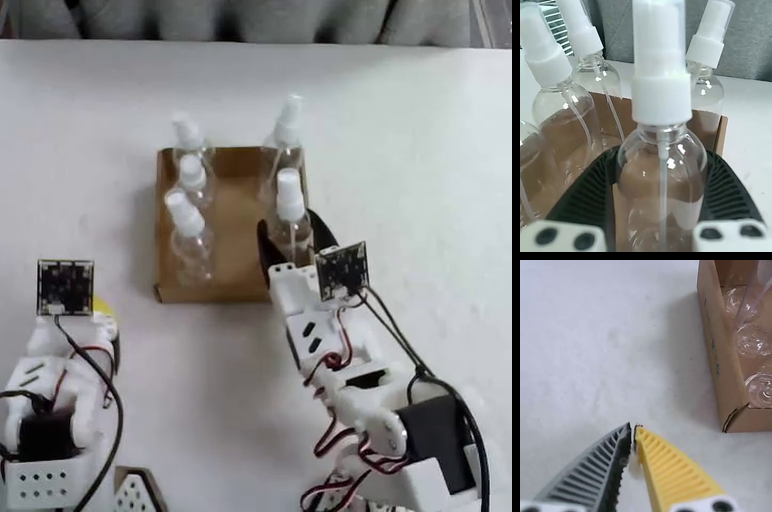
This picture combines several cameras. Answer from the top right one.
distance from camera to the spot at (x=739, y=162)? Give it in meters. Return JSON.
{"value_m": 0.244}

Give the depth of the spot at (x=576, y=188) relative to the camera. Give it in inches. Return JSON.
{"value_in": 3.9}

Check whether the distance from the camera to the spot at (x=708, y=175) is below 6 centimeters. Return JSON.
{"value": false}

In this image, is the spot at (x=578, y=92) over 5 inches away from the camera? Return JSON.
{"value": true}

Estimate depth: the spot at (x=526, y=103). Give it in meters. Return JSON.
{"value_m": 0.346}

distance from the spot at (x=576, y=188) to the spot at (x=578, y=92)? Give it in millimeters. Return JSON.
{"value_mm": 87}

